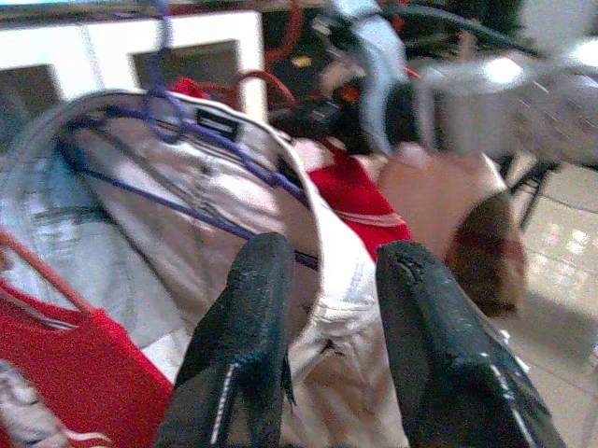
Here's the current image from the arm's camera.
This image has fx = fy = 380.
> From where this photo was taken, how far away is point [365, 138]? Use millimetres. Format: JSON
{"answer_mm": 294}
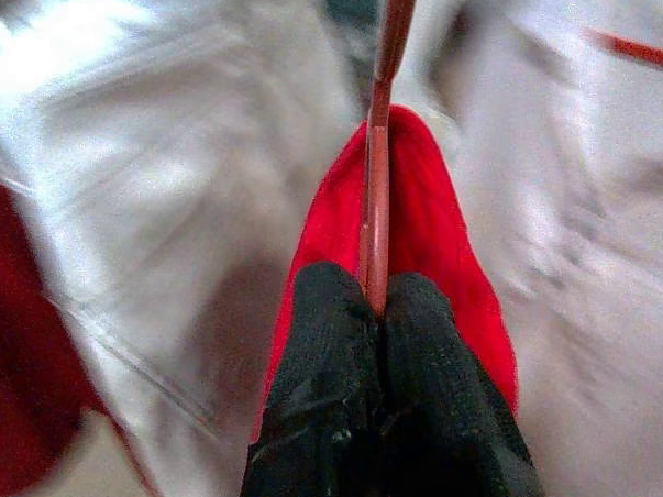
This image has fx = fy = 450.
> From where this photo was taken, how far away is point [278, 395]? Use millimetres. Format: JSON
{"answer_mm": 62}
